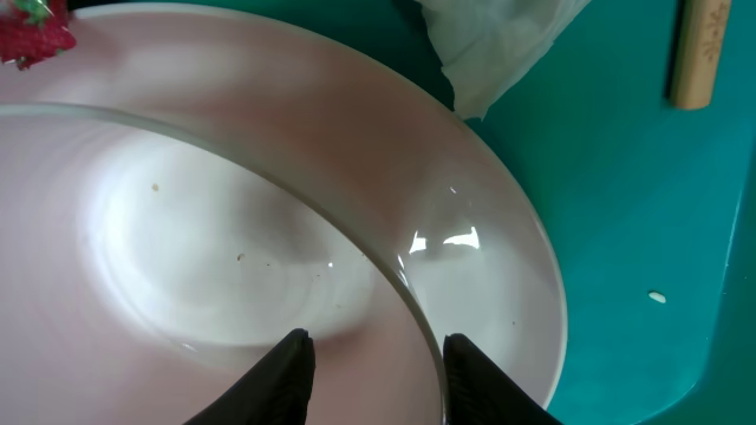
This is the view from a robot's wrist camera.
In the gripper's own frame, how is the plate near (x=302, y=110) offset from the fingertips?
17 mm to the left, 54 mm up and 21 mm forward

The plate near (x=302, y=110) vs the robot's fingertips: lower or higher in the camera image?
higher

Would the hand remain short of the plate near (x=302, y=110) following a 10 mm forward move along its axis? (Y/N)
Y

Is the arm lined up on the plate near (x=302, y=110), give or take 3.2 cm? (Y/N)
N

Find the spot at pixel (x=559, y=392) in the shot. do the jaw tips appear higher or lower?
higher

